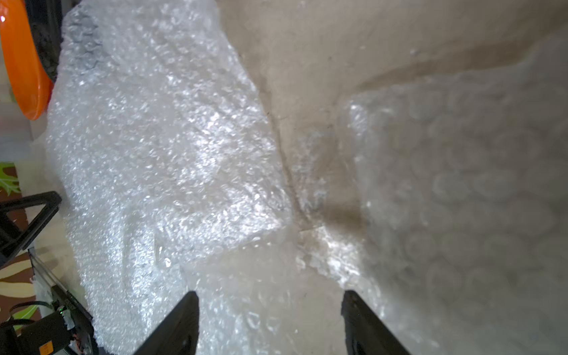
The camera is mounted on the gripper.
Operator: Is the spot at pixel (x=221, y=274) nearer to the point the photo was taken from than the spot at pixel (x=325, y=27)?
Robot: No
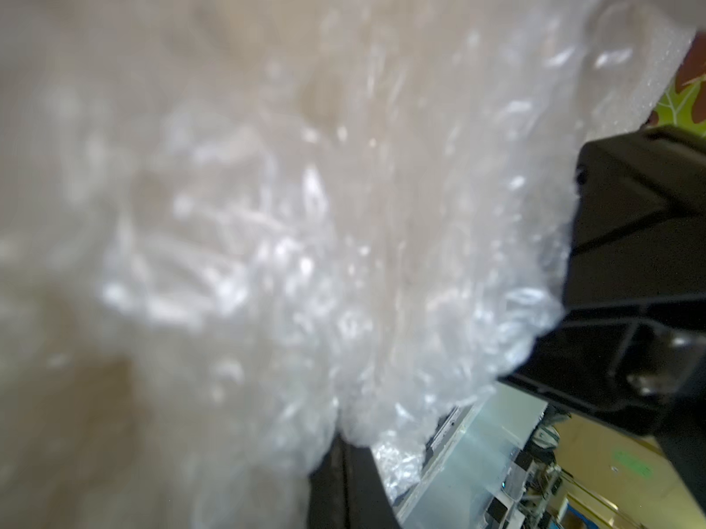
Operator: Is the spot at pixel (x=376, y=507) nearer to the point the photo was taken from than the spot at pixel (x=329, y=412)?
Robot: Yes
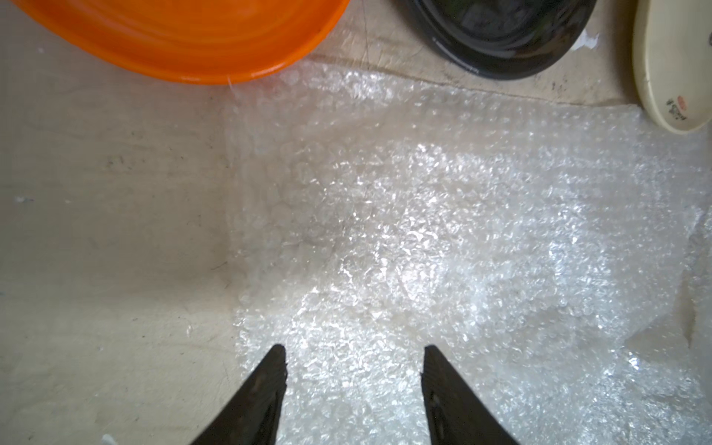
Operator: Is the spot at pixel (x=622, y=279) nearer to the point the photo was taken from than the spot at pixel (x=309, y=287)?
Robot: No
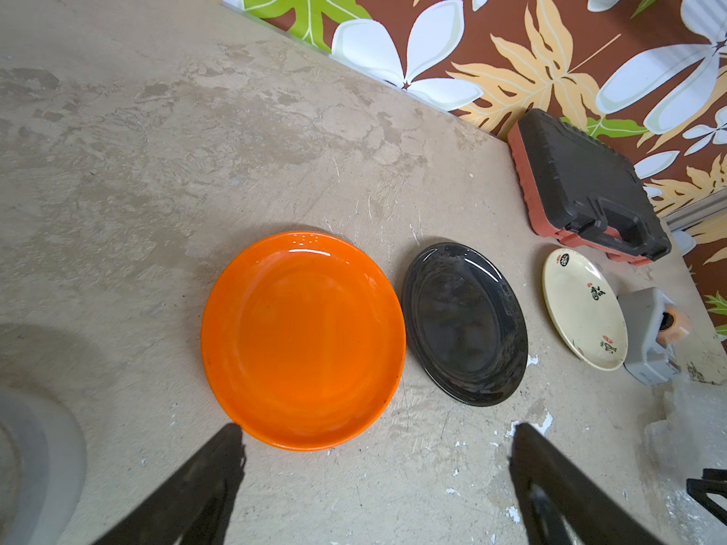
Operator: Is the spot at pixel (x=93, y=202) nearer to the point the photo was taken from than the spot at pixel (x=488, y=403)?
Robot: Yes
